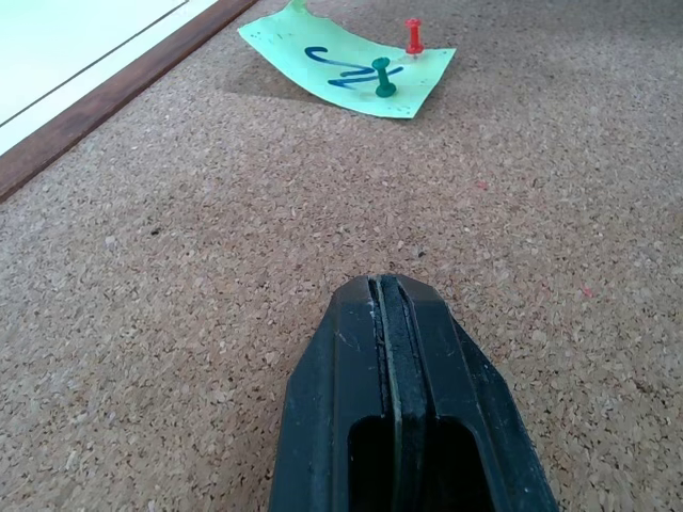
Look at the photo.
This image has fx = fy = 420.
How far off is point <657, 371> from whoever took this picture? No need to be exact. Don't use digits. Ninety-five millimetres
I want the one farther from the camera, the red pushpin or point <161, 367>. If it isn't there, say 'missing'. The red pushpin
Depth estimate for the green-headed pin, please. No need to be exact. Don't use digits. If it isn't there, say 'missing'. One hundred sixty-six millimetres
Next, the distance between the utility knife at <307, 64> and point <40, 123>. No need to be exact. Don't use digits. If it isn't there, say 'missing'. missing
